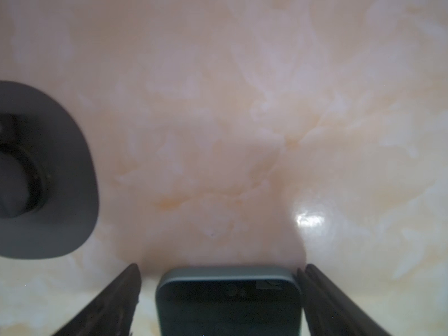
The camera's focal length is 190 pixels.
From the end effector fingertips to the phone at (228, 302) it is 0.013 m.
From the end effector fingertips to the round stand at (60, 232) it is 0.084 m.
